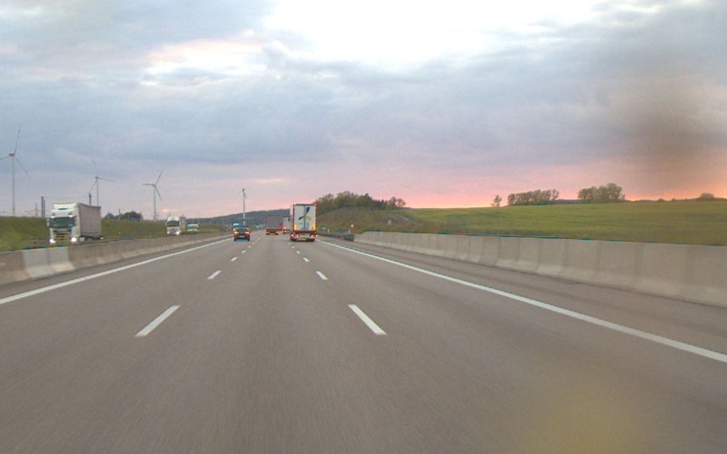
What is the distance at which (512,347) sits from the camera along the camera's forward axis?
15.1 meters

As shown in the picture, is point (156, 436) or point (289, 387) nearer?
point (156, 436)

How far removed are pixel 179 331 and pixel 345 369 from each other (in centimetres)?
526

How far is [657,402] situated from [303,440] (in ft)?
11.9

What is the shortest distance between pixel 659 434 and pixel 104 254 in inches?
1532

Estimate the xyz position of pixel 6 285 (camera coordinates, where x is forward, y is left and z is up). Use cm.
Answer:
(2793, 886, -138)

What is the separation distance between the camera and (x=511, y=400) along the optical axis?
1049 centimetres

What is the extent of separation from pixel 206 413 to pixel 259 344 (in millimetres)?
5855

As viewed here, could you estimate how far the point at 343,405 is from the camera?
10.1 metres

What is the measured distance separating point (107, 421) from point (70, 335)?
7.75 meters

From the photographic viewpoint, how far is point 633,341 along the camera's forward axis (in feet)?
53.0

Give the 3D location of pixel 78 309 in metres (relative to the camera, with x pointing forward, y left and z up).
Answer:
(21.73, 5.47, -1.52)

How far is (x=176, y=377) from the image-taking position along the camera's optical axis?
38.9 feet

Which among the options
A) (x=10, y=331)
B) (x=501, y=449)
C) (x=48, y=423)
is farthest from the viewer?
(x=10, y=331)

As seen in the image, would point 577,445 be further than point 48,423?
No

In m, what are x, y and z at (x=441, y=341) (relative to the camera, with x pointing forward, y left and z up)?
(15.96, -1.08, -1.52)

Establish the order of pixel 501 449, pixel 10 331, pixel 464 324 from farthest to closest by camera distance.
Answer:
pixel 464 324 > pixel 10 331 > pixel 501 449

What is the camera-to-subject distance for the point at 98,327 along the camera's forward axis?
17812mm

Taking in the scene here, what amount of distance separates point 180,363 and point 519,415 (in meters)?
4.98

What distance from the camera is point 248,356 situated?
45.6ft

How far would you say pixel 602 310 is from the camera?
21918 millimetres

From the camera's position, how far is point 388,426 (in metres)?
9.07

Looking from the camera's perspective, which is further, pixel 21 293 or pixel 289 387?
pixel 21 293
